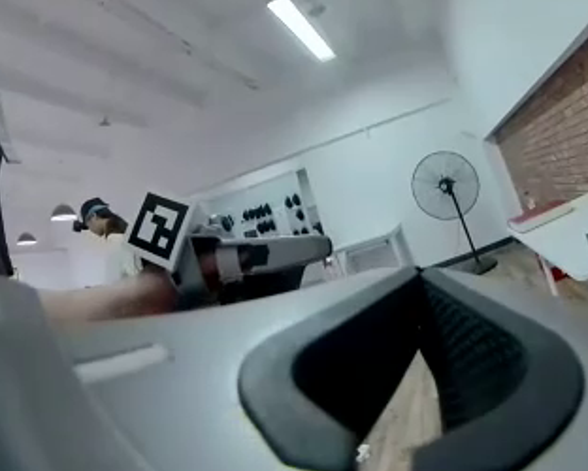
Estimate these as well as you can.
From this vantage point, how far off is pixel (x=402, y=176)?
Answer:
Around 3.50 m.
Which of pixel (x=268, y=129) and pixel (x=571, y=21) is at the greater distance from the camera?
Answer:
Pixel (x=268, y=129).
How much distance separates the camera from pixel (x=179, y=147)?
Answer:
Around 5.28 m.
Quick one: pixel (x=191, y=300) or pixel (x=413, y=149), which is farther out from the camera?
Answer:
Pixel (x=413, y=149).
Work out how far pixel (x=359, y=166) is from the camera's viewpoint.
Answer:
Around 3.77 m.
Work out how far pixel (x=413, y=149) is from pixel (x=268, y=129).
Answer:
Around 2.26 m.
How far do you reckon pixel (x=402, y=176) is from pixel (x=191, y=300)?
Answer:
Around 3.61 m.
